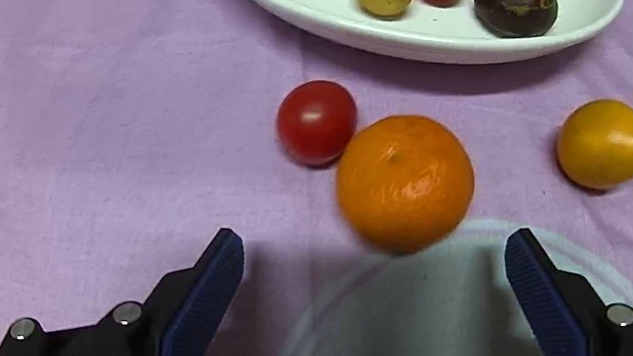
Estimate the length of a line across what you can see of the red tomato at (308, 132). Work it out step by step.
Physical size ≈ 3.1 cm
Edge pixels: (292, 159), (338, 84)
Apparent size = sqrt((338 - 292)^2 + (159 - 84)^2) = 88 px
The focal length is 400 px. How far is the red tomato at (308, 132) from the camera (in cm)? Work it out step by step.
Distance from the camera = focal length * physical size / apparent size = 400 * 3.1 / 88 = 14.1 cm
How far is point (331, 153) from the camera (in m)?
0.14
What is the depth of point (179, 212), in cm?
13.5
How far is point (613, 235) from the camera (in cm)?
14.1
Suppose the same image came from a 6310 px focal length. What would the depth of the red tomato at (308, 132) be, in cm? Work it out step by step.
Distance from the camera = focal length * physical size / apparent size = 6310 * 3.1 / 88 = 222.3 cm
